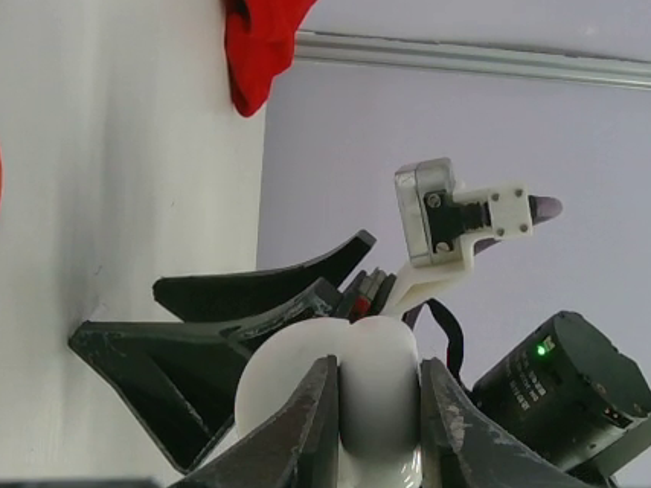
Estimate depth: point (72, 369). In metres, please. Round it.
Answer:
The camera is 0.27 metres from point (72, 369).
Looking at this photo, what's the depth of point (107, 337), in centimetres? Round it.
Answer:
Around 26 centimetres.
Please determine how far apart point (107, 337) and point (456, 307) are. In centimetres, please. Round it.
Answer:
roughly 65 centimetres
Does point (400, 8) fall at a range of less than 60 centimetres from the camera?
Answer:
no
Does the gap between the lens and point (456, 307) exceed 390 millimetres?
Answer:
yes
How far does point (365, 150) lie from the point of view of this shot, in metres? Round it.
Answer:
The camera is 0.87 metres from point (365, 150).
